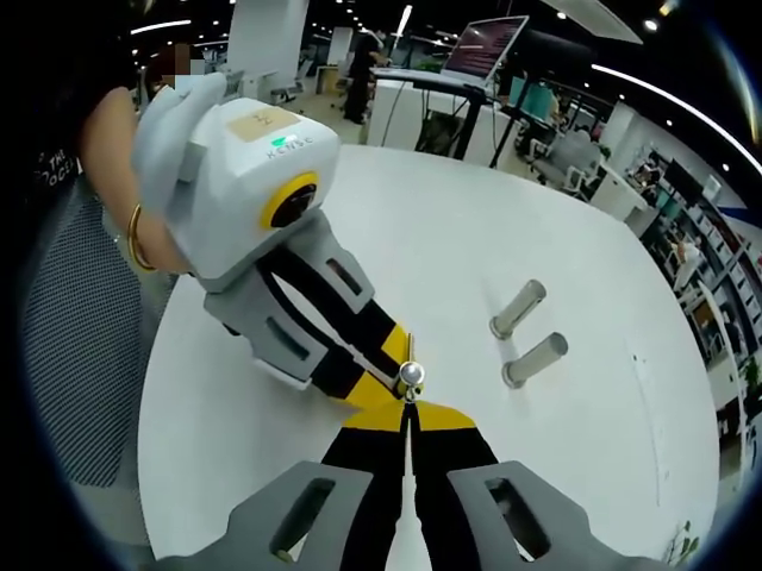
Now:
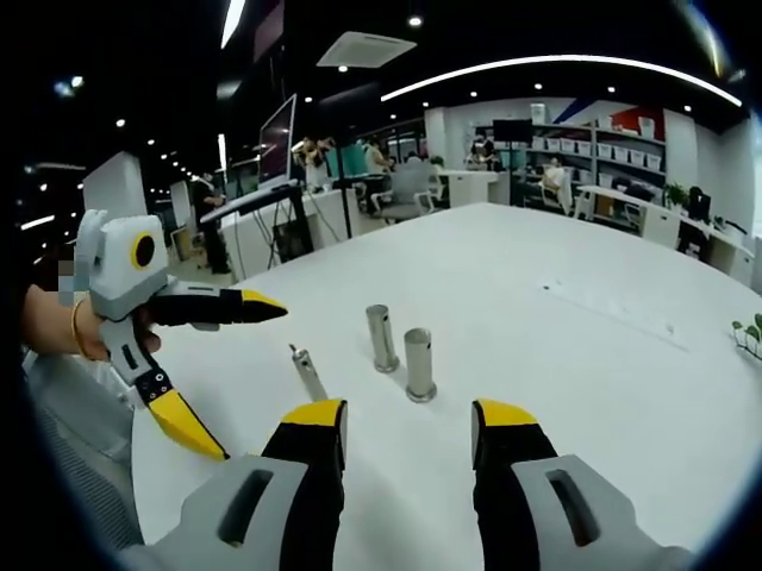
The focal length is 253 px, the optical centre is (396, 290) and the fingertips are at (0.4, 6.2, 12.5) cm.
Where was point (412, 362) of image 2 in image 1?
[533, 356]
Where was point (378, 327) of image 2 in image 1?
[526, 302]
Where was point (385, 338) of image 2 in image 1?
[522, 313]
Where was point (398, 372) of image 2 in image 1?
[505, 344]
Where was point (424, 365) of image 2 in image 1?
[538, 366]
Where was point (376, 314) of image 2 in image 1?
[534, 293]
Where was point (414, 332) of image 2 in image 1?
[556, 337]
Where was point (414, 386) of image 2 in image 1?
[514, 369]
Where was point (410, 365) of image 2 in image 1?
[528, 355]
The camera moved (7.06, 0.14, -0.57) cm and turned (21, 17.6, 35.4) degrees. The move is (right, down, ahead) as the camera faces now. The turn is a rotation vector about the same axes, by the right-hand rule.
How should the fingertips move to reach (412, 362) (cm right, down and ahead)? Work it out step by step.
Same point in image 1: (533, 356)
Lens distortion: too large to triangulate
Estimated depth: about 17.9 cm
Right of the camera = (x - centre x) * depth / focal length = (412 - 396) * 17.9 / 253 = 1.1 cm
Down from the camera = (y - centre y) * depth / focal length = (362 - 290) * 17.9 / 253 = 5.1 cm
From the fingertips = (right, down, depth) - fingertips = (1.1, 5.1, 17.9) - (0.4, 6.2, 12.5) = (0.7, -1.1, 5.4) cm
Between the fingers? no
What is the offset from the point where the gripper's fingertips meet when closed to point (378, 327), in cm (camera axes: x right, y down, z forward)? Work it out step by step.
Same point in image 1: (526, 302)
Lens distortion: too large to triangulate
Estimated depth: about 20.9 cm
Right of the camera = (x - centre x) * depth / focal length = (378 - 396) * 20.9 / 253 = -1.5 cm
Down from the camera = (y - centre y) * depth / focal length = (327 - 290) * 20.9 / 253 = 3.1 cm
From the fingertips = (right, down, depth) - fingertips = (-1.5, 3.1, 20.9) - (0.4, 6.2, 12.5) = (-1.9, -3.1, 8.4) cm
Between the fingers? no
